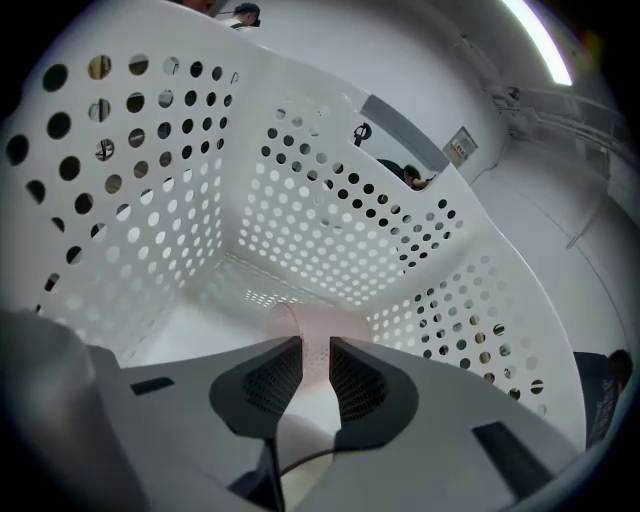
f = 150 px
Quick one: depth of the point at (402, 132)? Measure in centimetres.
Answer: 170.2 cm
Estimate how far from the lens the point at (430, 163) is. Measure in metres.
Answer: 1.933 m
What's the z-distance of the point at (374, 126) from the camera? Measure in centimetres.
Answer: 175.8 cm
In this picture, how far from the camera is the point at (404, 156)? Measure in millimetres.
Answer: 1983 mm
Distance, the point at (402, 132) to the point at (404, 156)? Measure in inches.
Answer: 15.4 in
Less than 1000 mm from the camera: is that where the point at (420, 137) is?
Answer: no
